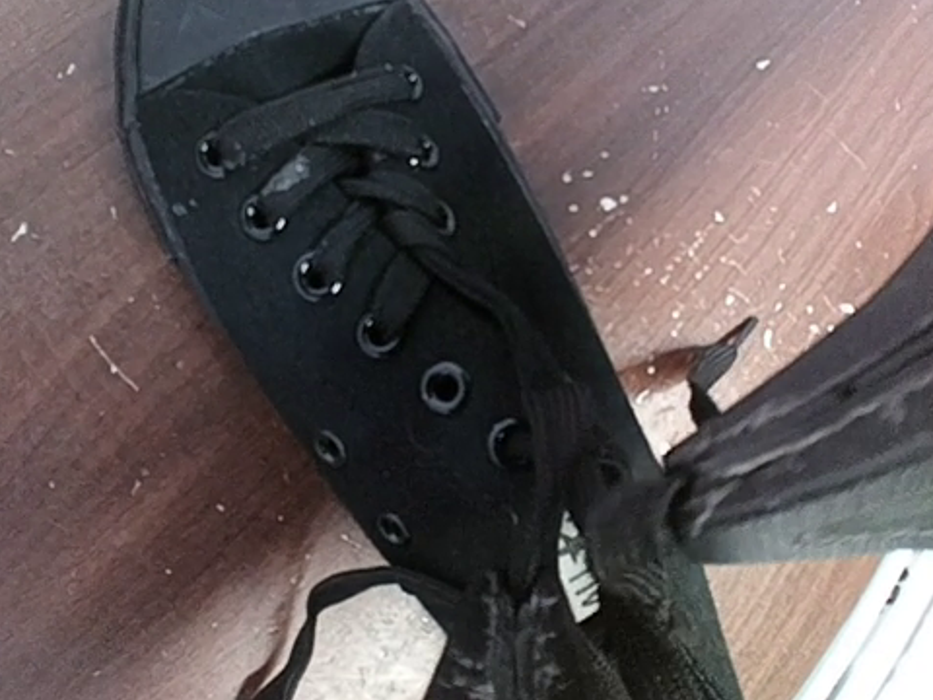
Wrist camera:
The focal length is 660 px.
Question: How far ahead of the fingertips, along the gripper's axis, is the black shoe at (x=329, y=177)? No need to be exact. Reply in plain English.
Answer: The fingertips would draw even with the black shoe at (x=329, y=177) after a forward move of 6 centimetres.

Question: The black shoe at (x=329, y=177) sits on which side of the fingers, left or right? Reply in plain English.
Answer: To reach the black shoe at (x=329, y=177), the hand has to go left.

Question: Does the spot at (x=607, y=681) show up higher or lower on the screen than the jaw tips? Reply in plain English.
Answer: The spot at (x=607, y=681) is lower in the shot.

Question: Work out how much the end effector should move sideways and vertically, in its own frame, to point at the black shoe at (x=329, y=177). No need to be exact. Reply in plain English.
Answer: The sideways and vertical offset from the gripper's axis to the black shoe at (x=329, y=177) is 4 centimetres to the left and 5 centimetres up.

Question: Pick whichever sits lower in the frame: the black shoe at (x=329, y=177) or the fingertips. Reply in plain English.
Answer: The fingertips are lower in the frame.

